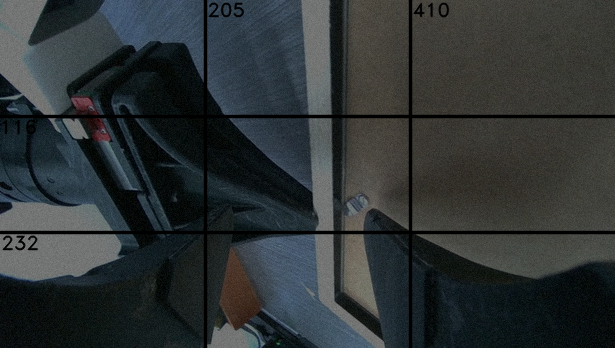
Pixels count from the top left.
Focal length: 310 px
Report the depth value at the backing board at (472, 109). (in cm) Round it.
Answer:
10 cm
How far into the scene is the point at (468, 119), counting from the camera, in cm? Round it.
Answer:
11 cm
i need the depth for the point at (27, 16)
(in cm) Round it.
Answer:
10 cm
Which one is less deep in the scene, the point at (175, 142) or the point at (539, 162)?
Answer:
The point at (539, 162)
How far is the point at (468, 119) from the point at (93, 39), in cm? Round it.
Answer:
15 cm
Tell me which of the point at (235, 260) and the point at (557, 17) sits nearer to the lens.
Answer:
The point at (557, 17)
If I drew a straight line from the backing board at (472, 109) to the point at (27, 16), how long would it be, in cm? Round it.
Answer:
15 cm
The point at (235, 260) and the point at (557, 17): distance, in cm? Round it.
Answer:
40 cm
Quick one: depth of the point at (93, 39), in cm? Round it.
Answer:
13 cm
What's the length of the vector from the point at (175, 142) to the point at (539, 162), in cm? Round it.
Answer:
13 cm
